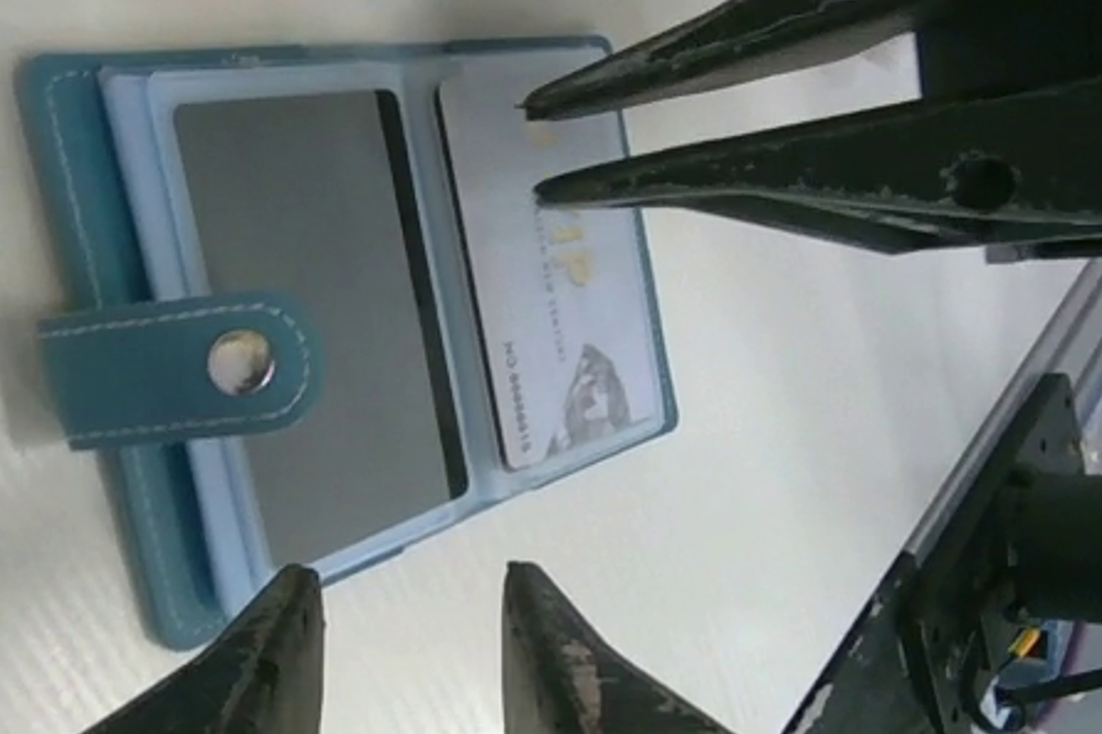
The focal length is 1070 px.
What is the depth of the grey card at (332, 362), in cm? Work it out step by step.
True size ≈ 8.6 cm
Edges: (282, 96), (365, 538)
Apparent size = √((365 - 282)² + (538 - 96)²) = 450 px
Depth = focal length · true size / apparent size = 1070 · 8.6 / 450 = 20.4 cm
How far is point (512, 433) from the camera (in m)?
0.239
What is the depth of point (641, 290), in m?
0.269
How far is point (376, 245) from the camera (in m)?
0.215
